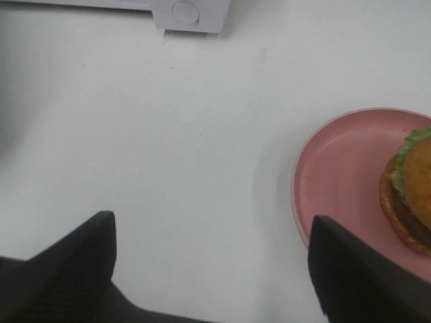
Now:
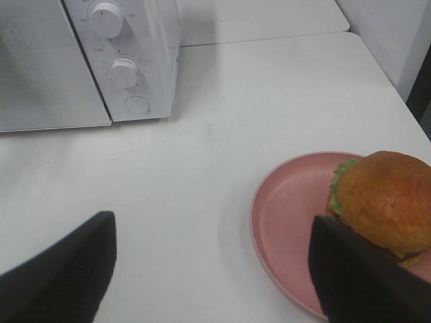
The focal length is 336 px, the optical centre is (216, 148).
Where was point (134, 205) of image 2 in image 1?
[169, 130]
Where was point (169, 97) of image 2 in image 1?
[223, 9]
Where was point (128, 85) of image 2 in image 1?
out of view
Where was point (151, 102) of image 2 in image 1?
[202, 13]
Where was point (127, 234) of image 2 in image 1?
[159, 160]
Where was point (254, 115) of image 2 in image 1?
[319, 47]
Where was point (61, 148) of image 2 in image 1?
[98, 50]
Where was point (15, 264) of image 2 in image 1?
[45, 169]
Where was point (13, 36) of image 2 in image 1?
out of view
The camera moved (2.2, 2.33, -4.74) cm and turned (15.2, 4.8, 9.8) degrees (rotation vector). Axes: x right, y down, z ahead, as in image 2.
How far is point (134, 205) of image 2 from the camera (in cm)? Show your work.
Same point in image 1: (169, 130)
Lens distortion: small
Without the rotation = (169, 130) rotated by (-15.2, -4.8, -9.8) degrees = (144, 232)
Parallax in y = 232 - 205 = 27 px
Pixels from centre = 232 - 148 = 84 px
Depth = (focal length * move down - pixels from centre * move ahead) / parallax = (336 * 2.33 - 84 * (-4.74)) / 27 = (782.88 - (-398.16)) / 27 = 1181.04 / 27 = 43.7 cm
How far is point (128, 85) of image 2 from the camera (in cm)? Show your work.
Same point in image 1: out of view, so can't triangulate
Estimated depth ≈ 45.5 cm
